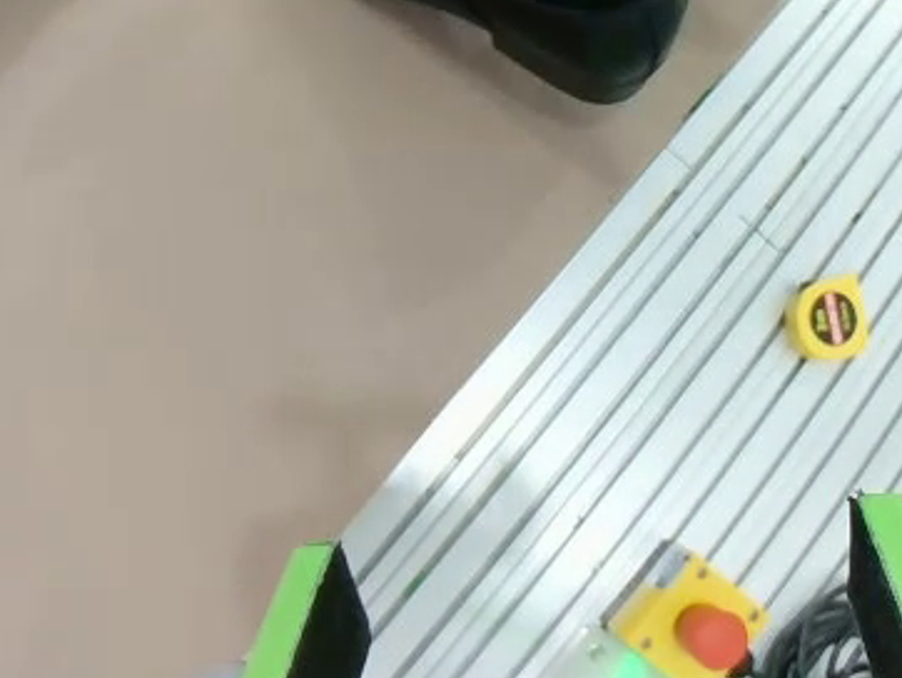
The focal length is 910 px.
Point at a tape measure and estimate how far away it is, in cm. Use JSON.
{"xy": [826, 317], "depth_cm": 63.9}
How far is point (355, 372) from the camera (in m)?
0.435
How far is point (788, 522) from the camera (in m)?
0.635
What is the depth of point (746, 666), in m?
0.582
